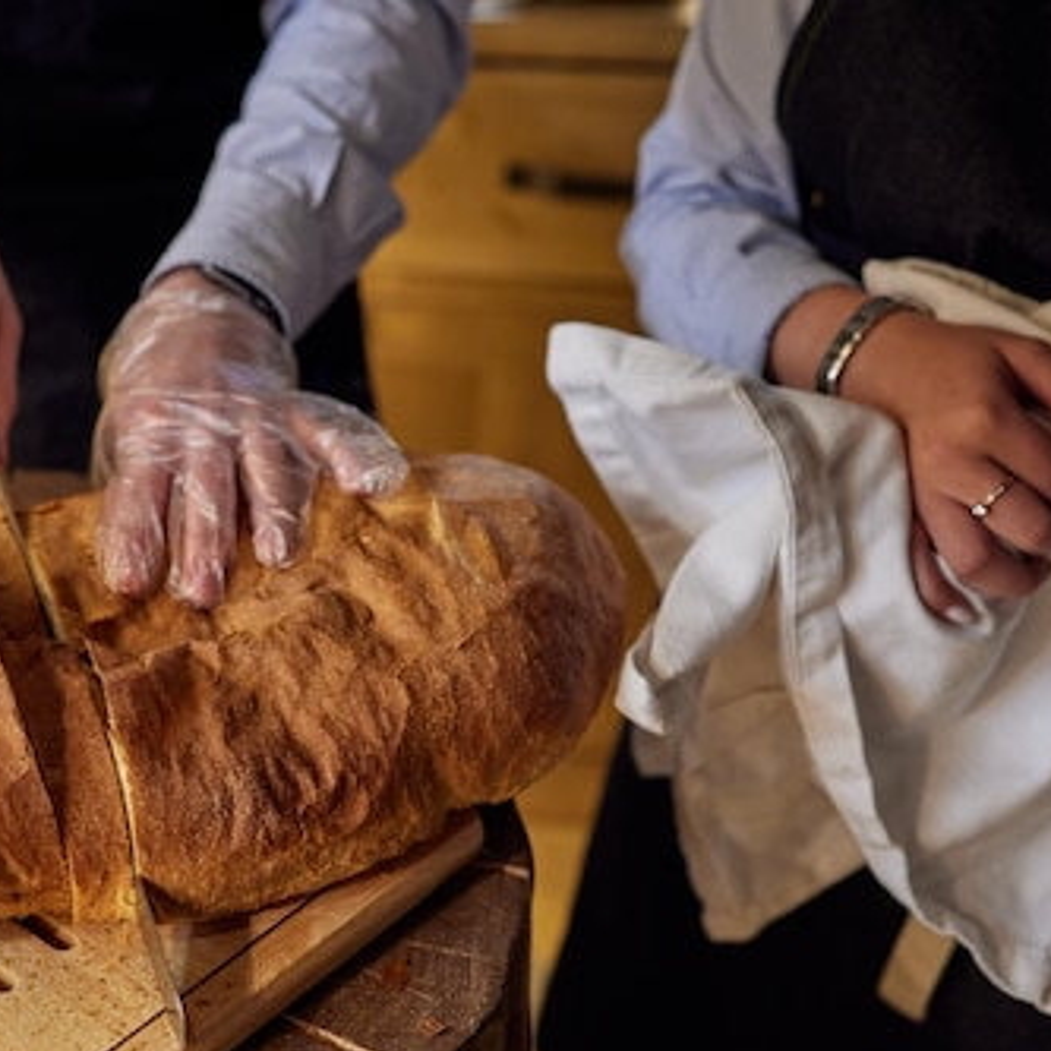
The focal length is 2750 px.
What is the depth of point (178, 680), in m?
1.06
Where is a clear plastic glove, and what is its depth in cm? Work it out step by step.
Location: (216, 443)
Edge pixels: (206, 607), (222, 288)
Size in the image = sqrt((222 - 206)^2 + (607 - 288)^2) = 319 px
Real size: about 13.3 cm
Distance = focal length * real size / size in the image = 2750 * 13.3 / 319 = 114.7 cm
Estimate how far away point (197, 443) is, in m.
1.14
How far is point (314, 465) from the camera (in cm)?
114.1
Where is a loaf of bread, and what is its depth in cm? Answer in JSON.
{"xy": [276, 689], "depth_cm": 106.5}
